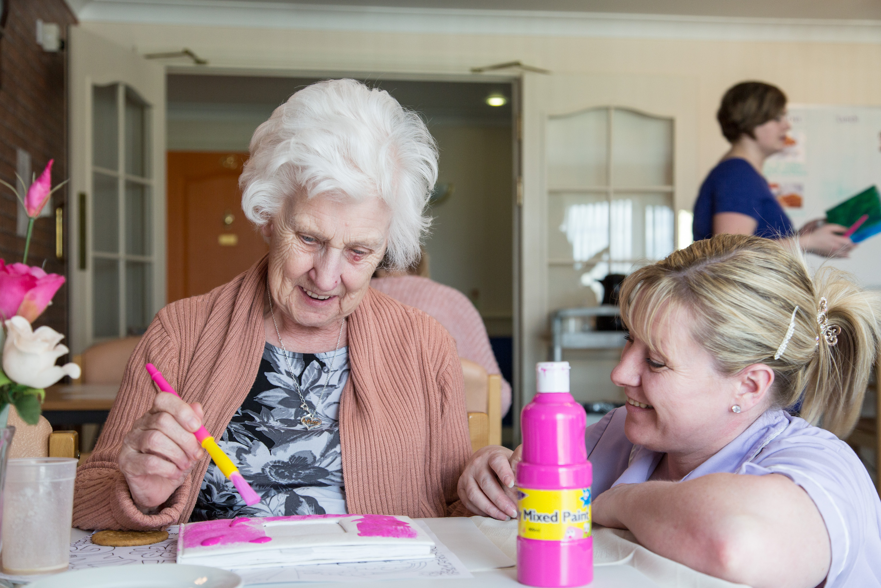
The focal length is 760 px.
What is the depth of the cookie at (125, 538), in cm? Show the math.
Opposite edges: (91, 538), (166, 538)
True size ≈ 9.1 cm
Size in pixels = 166 - 91 = 75 px
Depth = focal length · true size / size in pixels = 760 · 9.1 / 75 = 92.2 cm
